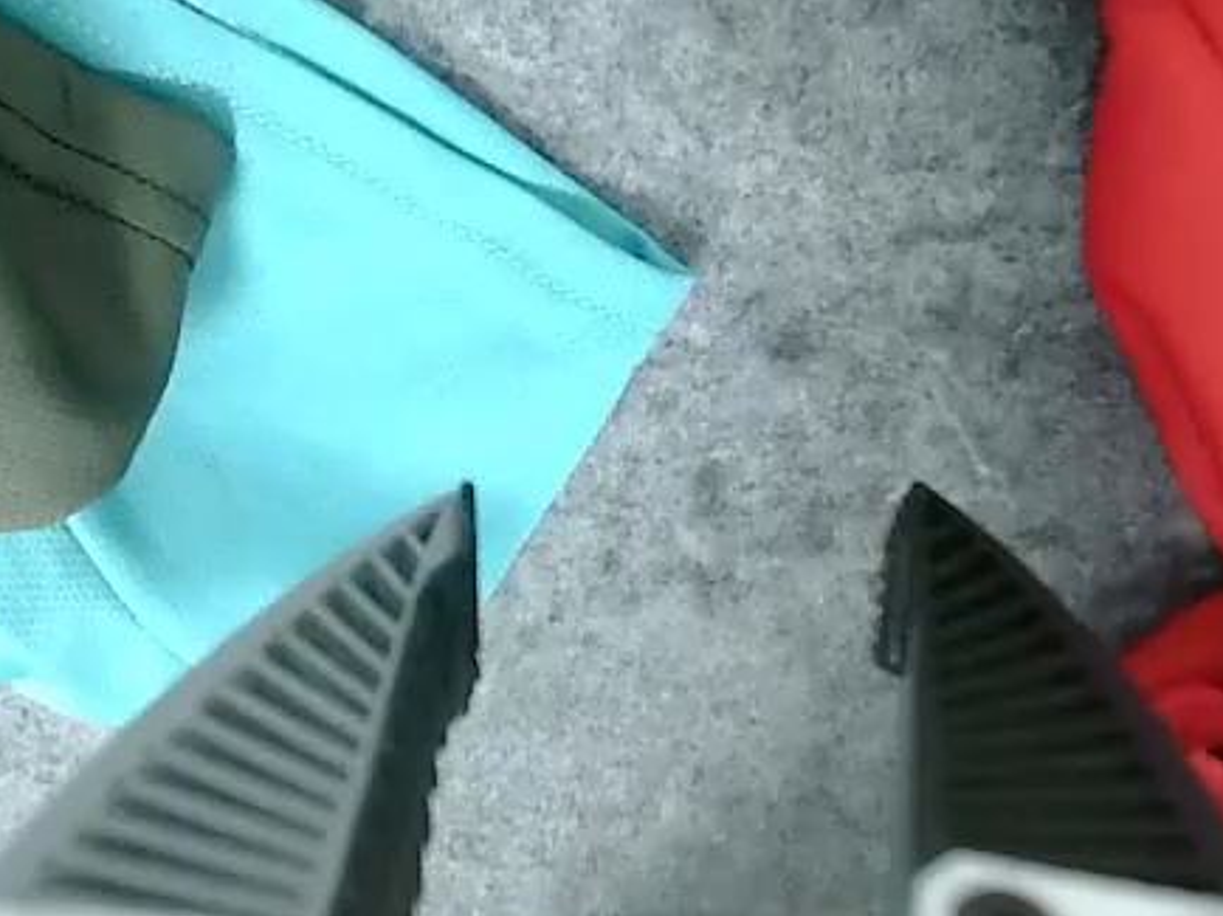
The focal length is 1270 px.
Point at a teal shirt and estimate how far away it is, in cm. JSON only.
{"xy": [373, 314], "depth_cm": 19.5}
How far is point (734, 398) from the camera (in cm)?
20.9
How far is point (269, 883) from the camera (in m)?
0.078
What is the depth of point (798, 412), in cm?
21.0
